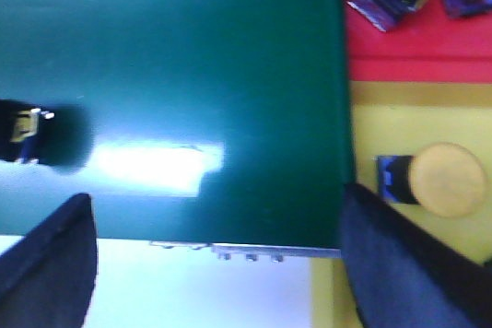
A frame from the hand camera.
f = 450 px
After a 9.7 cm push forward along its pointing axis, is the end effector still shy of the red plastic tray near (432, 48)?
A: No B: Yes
B

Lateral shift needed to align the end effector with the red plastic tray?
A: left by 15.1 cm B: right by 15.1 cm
B

